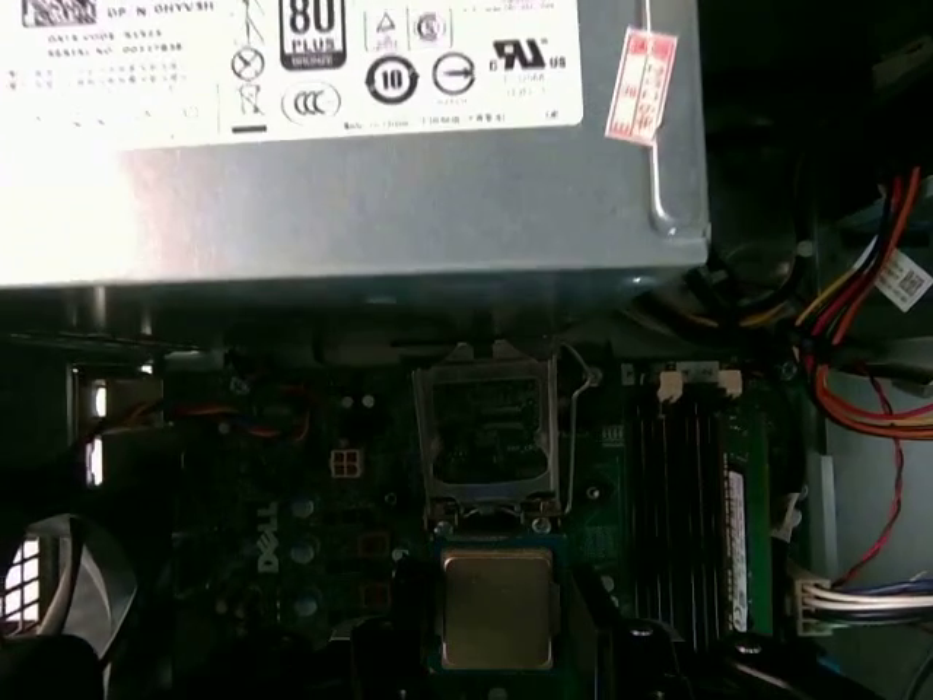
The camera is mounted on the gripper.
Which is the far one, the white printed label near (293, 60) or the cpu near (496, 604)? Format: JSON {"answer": "cpu"}
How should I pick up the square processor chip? Hold it gently by its edges and avoid touching the contacts underneath.
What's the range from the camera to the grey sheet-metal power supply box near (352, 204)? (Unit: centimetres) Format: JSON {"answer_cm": 7.5}
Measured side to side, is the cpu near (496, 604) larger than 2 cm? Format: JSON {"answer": true}
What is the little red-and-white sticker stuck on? The grey metal power supply.
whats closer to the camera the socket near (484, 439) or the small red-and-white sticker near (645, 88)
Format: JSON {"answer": "small red-and-white sticker"}
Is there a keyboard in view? No, there isn't.
